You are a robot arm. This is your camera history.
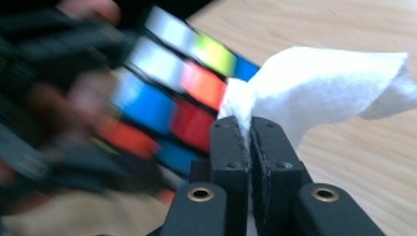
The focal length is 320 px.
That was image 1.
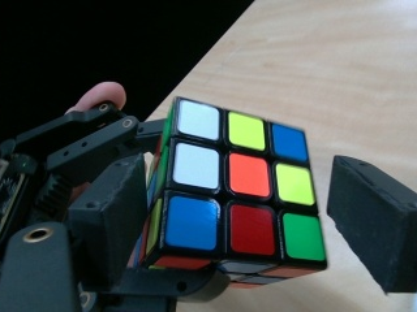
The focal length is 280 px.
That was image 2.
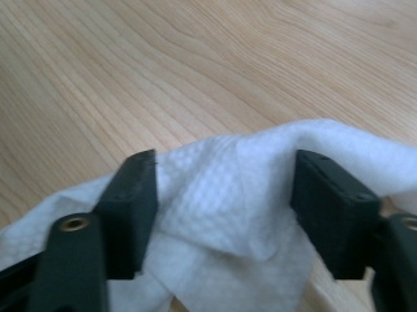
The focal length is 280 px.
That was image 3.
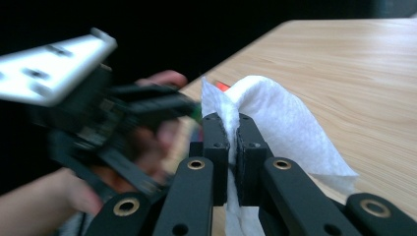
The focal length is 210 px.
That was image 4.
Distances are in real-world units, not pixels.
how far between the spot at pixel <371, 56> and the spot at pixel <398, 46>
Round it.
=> 4 centimetres
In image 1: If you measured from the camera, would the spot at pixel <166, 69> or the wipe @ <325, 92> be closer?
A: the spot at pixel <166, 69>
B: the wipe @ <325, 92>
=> B
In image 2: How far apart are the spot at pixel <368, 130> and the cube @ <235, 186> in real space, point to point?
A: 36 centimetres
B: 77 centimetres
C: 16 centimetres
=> C
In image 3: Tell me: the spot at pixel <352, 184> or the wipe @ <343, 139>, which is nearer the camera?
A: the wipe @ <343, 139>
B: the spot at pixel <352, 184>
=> B
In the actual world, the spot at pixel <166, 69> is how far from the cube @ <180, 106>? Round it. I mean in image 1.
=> 2 centimetres
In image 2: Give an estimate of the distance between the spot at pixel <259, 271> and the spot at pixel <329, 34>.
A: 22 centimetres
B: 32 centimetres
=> B
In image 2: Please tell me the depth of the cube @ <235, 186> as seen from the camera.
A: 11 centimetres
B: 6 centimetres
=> A
